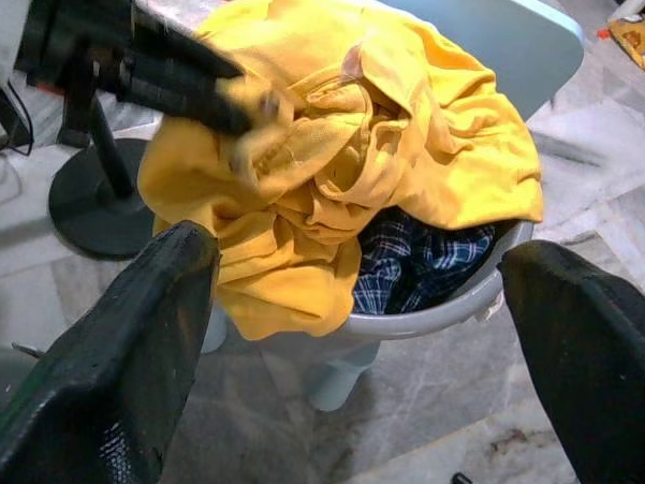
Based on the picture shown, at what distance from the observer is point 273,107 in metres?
0.278

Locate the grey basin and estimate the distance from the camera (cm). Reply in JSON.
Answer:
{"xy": [450, 303], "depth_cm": 33.5}

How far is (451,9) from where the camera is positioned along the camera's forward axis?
44.3cm

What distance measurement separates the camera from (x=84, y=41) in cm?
19.4

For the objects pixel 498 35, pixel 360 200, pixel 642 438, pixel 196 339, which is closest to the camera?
pixel 642 438

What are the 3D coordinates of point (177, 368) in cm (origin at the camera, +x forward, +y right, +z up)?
(7.9, -2.6, -2.3)

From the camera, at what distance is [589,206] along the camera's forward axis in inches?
45.95

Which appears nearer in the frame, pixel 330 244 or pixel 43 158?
pixel 330 244

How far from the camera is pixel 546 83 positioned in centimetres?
46.4

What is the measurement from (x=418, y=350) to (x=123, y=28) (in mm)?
832

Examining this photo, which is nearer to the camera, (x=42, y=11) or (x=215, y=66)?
(x=42, y=11)

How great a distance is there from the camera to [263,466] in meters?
0.773

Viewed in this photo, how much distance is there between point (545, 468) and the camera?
85.5cm

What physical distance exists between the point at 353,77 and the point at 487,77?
186 mm

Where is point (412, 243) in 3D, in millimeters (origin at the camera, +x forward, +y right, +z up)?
(370, 77, -1)

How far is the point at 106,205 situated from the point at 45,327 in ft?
0.855

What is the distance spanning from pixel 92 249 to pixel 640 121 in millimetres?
1584

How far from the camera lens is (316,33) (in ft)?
0.967
